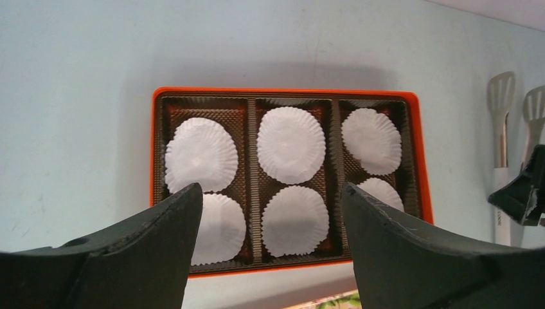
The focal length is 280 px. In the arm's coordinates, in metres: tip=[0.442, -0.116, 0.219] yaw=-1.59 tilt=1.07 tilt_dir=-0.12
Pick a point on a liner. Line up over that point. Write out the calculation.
Liner: pixel (235, 107)
Spot straight below the gripper: (243, 197)
Error right in the image: about -0.012 m
Error up in the image: about 0.111 m
Image right, in the arm's axes = (cos(yaw), sin(yaw)) = (cos(-1.59), sin(-1.59)) = (-0.019, -1.000)
Image up, in the arm's axes = (-sin(yaw), cos(yaw)) = (1.000, -0.019)
Move = error right * image right + error up * image up = -0.012 * (-0.019, -1.000) + 0.111 * (1.000, -0.019) = (0.111, 0.010) m
Target = tip + move = (0.442, -0.116) + (0.111, 0.010) = (0.553, -0.106) m
Distance to move = sqrt(0.111^2 + 0.010^2) = 0.111 m
Already lined up (within 0.02 m)? 0.111 >= 0.02, so no
